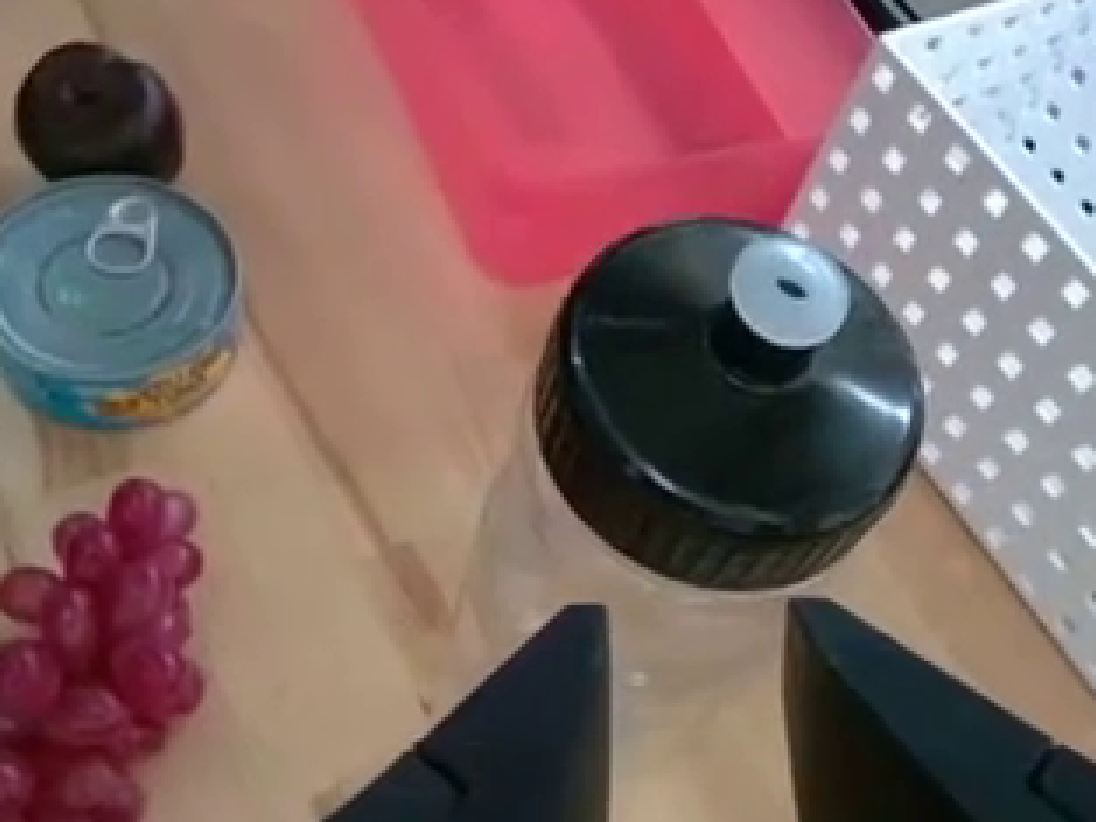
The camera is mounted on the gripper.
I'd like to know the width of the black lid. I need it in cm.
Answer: 6.2
